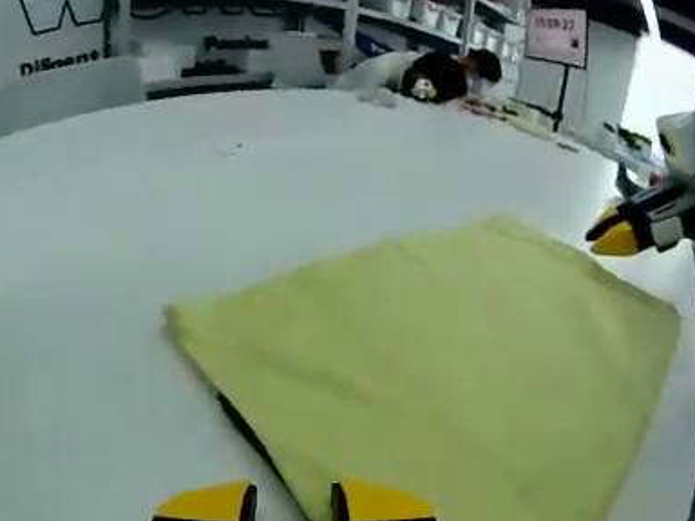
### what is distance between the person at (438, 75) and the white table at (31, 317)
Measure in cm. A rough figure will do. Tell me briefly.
Approximately 172cm.

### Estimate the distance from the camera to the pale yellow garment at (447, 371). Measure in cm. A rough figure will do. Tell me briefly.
19cm or so.

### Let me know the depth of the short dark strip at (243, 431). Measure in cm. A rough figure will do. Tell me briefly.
Estimated at 14cm.

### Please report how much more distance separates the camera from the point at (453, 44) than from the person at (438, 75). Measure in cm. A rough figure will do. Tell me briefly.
Something like 178cm.

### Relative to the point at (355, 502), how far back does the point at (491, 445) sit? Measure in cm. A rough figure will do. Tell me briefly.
The point at (491, 445) is farther by 6cm.

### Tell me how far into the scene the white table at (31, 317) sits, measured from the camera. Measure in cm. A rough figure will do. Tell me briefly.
Its depth is about 17cm.

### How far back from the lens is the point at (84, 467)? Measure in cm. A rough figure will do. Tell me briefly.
It's about 11cm away.

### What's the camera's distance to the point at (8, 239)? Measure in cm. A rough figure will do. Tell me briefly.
Somewhere near 24cm.

